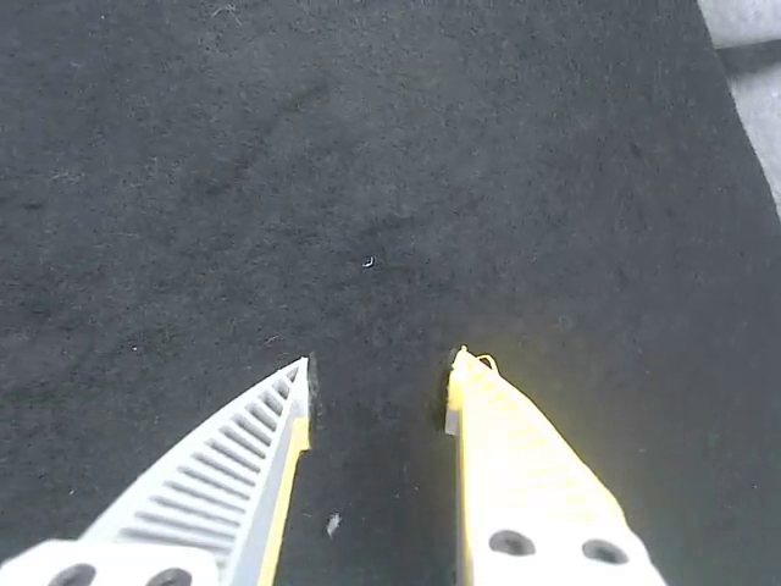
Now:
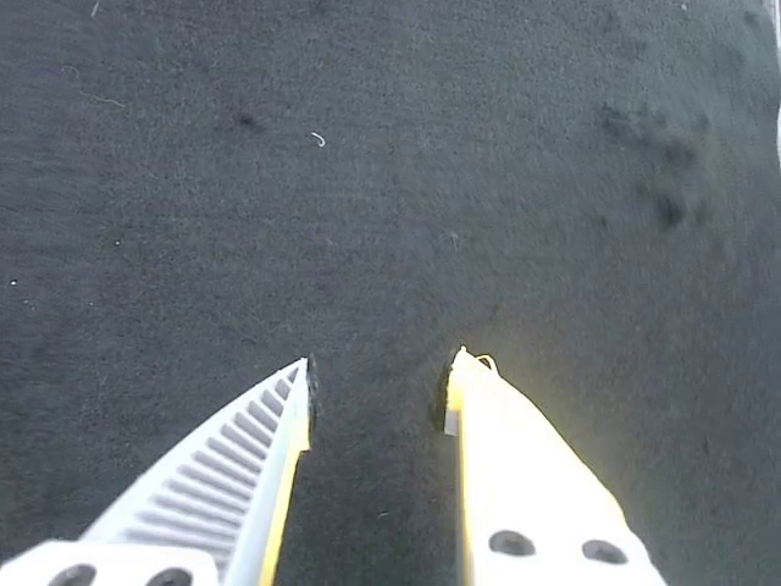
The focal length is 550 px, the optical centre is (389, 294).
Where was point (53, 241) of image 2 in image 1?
out of view
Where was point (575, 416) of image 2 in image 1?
[424, 177]
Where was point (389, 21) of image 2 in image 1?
out of view
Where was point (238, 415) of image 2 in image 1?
on the gripper
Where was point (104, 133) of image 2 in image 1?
out of view
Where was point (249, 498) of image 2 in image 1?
on the gripper
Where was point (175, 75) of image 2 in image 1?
out of view
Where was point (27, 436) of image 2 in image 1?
out of view
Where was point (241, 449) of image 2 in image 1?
on the gripper
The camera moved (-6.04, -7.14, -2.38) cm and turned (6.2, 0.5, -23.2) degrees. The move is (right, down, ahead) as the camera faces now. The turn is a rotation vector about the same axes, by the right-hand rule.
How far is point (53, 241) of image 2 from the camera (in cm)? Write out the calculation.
Match in image 1: out of view, so can't triangulate
Estimated depth ≈ 19.6 cm
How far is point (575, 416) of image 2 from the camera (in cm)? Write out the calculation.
Match in image 1: (424, 177)
Lens distortion: small
With the camera's turn undone = (424, 177) rotated by (-6.2, -0.5, 23.2) degrees = (450, 258)
Shift in y = 258 − 416 = -158 px
Pixels from centre = 258 − 294 = -36 px
Depth = (focal length × move down − pixels from centre × move ahead) / shift = (550 × (-7.14) − (-36) × (-2.38)) / (-158) = (-3927 − 85.68) / (-158) = -4012.68 / (-158) = 25.4 cm
